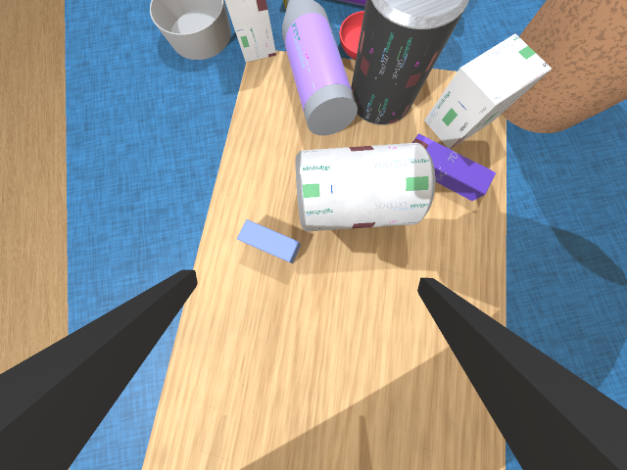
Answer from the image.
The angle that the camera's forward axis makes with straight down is 11 degrees.
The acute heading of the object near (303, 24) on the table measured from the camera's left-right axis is 76 degrees.
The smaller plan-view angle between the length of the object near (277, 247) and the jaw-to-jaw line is 21 degrees.
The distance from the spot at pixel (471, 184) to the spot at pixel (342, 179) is 14.8 cm.
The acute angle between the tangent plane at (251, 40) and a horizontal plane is 90 degrees.
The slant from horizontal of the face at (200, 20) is 0 degrees.
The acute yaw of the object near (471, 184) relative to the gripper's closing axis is 30 degrees.
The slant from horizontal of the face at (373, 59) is 90 degrees.
